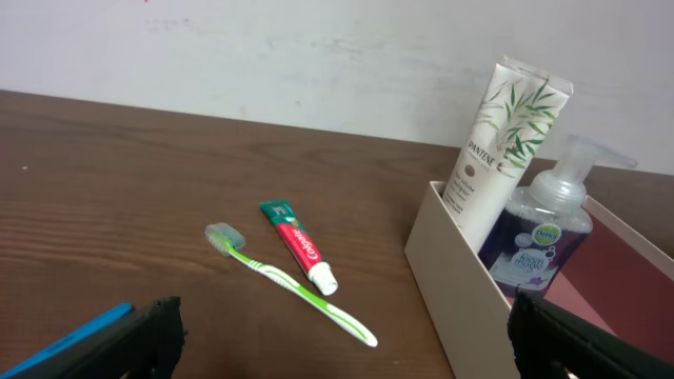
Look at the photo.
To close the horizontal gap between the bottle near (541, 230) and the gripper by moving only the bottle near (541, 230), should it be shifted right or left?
left
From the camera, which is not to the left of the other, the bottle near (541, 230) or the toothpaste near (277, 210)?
the bottle
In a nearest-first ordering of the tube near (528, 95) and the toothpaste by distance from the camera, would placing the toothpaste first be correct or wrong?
wrong
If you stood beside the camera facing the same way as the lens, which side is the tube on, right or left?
right
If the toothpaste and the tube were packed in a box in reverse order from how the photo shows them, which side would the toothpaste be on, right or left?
right
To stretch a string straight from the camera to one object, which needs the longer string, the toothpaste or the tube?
the toothpaste
